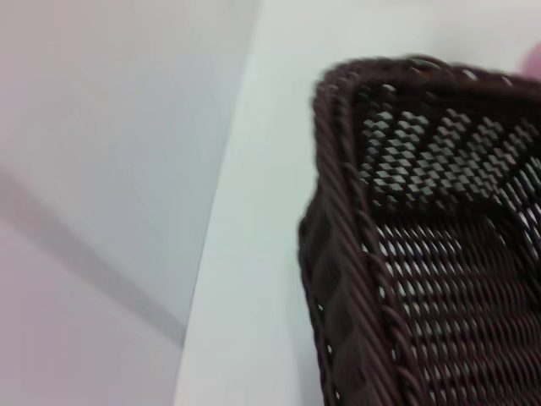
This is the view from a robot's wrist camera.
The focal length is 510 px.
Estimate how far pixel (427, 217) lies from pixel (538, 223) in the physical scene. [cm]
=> That's roughly 9.0 cm.
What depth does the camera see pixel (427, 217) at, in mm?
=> Roughly 455 mm.
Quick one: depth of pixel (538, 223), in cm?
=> Roughly 44.0 cm from the viewpoint.
